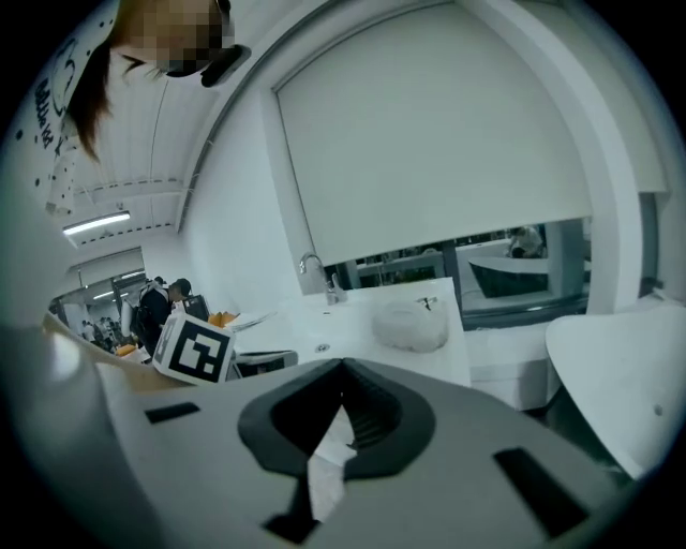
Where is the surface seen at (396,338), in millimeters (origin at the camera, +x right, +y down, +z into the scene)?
(109, 134, 330)

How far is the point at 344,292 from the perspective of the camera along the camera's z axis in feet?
2.381

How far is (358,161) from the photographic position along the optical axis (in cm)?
73.6

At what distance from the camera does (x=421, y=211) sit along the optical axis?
0.664m

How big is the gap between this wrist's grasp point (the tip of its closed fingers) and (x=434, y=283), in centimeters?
55.0

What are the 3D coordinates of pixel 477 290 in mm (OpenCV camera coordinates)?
(1183, 124, 1218)

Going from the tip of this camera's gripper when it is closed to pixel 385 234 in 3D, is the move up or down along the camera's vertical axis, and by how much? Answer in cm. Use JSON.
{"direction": "up", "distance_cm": 26.2}

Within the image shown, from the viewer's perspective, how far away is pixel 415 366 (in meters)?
0.258

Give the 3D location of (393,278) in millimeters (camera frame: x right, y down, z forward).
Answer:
(422, 18, 1384)

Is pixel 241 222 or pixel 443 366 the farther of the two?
pixel 241 222

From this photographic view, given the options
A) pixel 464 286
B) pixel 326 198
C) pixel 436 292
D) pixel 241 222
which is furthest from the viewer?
pixel 464 286

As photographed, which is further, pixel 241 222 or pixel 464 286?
pixel 464 286

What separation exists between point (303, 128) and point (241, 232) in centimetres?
88.7

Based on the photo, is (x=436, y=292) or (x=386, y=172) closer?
(x=436, y=292)

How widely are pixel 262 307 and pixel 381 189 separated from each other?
1208 mm

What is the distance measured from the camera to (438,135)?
20.49 inches

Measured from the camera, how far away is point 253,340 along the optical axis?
64.8 centimetres

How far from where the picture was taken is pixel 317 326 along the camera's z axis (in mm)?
716

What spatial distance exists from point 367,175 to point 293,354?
32.73 inches

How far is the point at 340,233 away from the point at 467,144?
76.7 cm

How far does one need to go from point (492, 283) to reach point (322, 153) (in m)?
1.569

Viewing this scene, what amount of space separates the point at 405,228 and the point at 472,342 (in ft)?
2.219

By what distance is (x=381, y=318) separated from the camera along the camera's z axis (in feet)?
1.254

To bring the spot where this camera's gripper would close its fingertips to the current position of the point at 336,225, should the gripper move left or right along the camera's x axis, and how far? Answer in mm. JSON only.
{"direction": "left", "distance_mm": 48}

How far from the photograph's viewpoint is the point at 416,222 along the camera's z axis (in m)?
0.689

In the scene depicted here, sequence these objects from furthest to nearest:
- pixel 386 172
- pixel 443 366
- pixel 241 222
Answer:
pixel 241 222
pixel 386 172
pixel 443 366

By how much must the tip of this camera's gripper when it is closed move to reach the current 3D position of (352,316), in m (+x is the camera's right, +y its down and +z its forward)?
(0.032, 0.105, 0.512)
